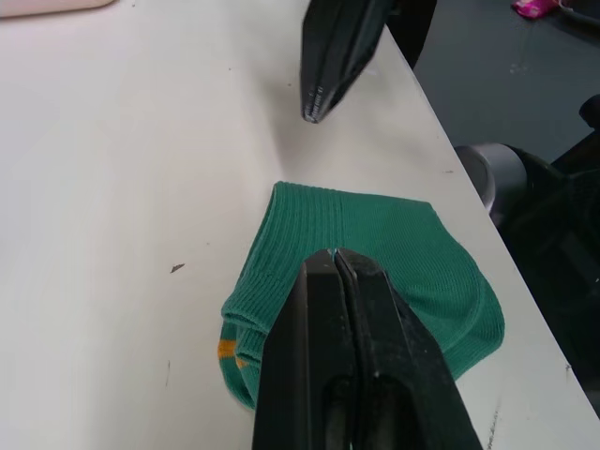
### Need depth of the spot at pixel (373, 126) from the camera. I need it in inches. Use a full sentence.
The range from the camera to the spot at pixel (373, 126) is 9.2 inches.

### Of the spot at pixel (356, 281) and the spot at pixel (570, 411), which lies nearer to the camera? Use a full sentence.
Weighing the spot at pixel (356, 281) against the spot at pixel (570, 411) for camera distance, the nearer is the spot at pixel (356, 281).

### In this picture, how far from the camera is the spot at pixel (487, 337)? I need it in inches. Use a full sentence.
The spot at pixel (487, 337) sits 5.3 inches from the camera.

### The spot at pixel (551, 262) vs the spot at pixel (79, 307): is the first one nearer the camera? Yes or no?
No.

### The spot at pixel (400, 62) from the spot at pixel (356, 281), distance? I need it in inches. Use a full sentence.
The real-world distance between the spot at pixel (400, 62) and the spot at pixel (356, 281) is approximately 9.7 inches.

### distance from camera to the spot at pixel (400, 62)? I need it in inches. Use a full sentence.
The spot at pixel (400, 62) sits 10.7 inches from the camera.

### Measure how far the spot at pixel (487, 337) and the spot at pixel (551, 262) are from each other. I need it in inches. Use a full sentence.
The Euclidean distance from the spot at pixel (487, 337) to the spot at pixel (551, 262) measures 7.9 inches.

